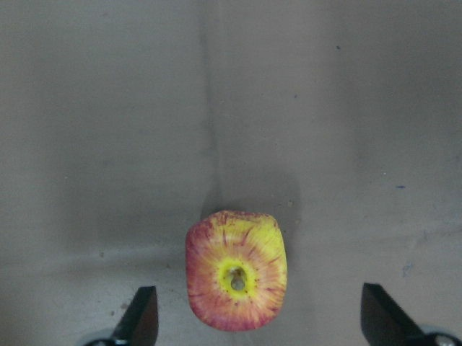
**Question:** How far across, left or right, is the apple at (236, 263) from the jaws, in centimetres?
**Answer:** It's 1.0 centimetres left.

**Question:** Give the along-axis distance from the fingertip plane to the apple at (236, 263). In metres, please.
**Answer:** 0.019 metres.

